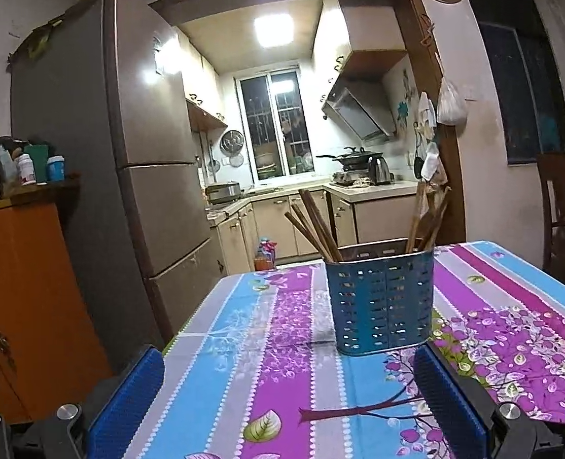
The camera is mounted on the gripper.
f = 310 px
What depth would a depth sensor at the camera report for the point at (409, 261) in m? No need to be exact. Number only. 0.4
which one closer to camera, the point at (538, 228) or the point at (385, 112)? point at (538, 228)
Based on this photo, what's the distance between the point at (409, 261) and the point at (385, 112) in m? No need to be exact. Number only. 2.2
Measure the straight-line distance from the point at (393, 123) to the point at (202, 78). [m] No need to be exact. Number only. 1.7
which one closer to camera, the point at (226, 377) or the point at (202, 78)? point at (226, 377)
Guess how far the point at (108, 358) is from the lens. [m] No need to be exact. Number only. 1.0
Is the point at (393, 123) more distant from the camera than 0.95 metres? yes
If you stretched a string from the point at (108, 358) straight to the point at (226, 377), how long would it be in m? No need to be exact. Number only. 0.8
